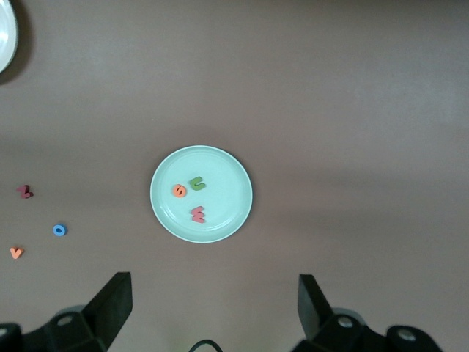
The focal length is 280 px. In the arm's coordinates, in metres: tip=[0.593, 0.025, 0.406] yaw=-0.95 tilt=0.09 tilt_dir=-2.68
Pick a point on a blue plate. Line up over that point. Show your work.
Blue plate: at (225, 197)
Where the gripper would land: (231, 165)
Error right in the image ≈ -0.015 m
Error up in the image ≈ -0.067 m
Image right, in the arm's axes = (cos(yaw), sin(yaw)) = (cos(-0.95), sin(-0.95)) = (0.582, -0.813)
Image up, in the arm's axes = (-sin(yaw), cos(yaw)) = (0.813, 0.582)
Move = error right × image right + error up × image up = -0.015 × (0.582, -0.813) + (-0.067) × (0.813, 0.582) = (-0.063, -0.027) m
Goal = tip + move = (0.593, 0.025) + (-0.063, -0.027) = (0.530, -0.002) m
Length of the move = √((-0.063)² + (-0.027)²) = 0.069 m
Already lined up (within 0.02 m)? 0.069 ≥ 0.02, so no
